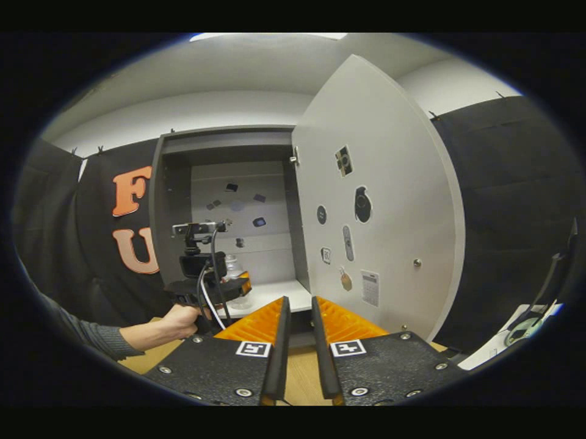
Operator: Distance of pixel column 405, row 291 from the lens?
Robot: approx. 16.3 centimetres
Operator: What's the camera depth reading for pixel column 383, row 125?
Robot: approx. 16.8 centimetres
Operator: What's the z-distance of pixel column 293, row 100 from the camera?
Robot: approx. 170.9 centimetres
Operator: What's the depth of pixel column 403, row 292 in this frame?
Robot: approx. 16.5 centimetres
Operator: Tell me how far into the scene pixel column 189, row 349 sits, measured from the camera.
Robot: approx. 6.5 centimetres
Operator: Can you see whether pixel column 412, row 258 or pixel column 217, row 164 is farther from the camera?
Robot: pixel column 217, row 164
